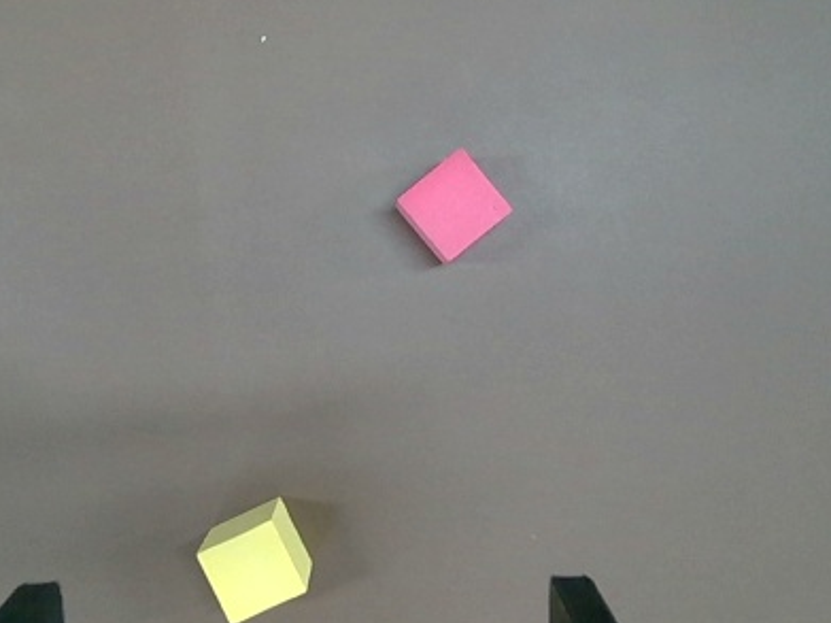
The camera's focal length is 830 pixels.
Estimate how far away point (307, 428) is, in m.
0.654
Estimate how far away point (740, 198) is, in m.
0.637
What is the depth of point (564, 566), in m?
0.651
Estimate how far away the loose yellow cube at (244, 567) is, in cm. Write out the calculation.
Real size ≈ 7.6 cm
Edge pixels: (209, 585), (302, 539)
Apparent size = √((302 − 209)² + (585 − 539)²) = 104 px
Depth = focal length × real size / apparent size = 830 × 7.6 / 104 = 60.7 cm
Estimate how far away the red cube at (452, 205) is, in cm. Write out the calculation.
Real size ≈ 6.4 cm
Edge pixels: (418, 234), (487, 178)
Apparent size = √((487 − 418)² + (234 − 178)²) = 89 px
Depth = focal length × real size / apparent size = 830 × 6.4 / 89 = 59.7 cm
